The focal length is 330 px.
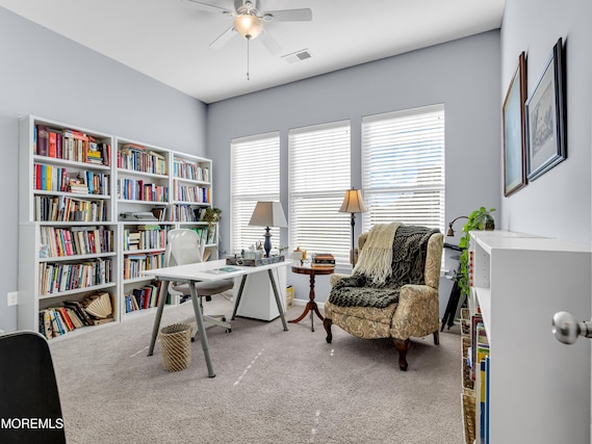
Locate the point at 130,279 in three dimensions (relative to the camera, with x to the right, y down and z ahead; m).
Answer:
(-1.85, 0.64, 3.62)

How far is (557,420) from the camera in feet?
2.84

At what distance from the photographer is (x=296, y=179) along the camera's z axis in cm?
431

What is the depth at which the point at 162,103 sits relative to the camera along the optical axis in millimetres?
4320

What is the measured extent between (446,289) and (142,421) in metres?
2.93

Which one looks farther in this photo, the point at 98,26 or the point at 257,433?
the point at 98,26

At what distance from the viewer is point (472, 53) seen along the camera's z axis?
323cm

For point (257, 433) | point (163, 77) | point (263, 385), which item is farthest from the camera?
point (163, 77)

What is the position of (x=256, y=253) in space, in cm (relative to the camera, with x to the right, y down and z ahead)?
(-36, 29, 298)

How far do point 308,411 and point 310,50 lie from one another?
332 centimetres

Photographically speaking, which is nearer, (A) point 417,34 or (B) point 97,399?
(B) point 97,399

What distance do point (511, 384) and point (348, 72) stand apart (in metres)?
3.72

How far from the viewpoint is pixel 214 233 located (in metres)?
4.78

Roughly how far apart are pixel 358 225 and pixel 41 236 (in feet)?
10.4

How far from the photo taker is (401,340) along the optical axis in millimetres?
2327

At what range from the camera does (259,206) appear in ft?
10.3

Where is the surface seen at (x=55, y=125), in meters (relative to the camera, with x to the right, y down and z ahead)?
(-2.25, -0.91, 3.03)

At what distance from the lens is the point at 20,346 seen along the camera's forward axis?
70 cm

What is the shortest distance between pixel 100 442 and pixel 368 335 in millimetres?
1755

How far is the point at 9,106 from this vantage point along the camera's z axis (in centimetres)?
284

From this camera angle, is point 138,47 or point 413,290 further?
point 138,47

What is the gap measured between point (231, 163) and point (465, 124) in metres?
3.08

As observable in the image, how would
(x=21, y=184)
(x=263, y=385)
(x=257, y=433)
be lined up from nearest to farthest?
(x=257, y=433), (x=263, y=385), (x=21, y=184)
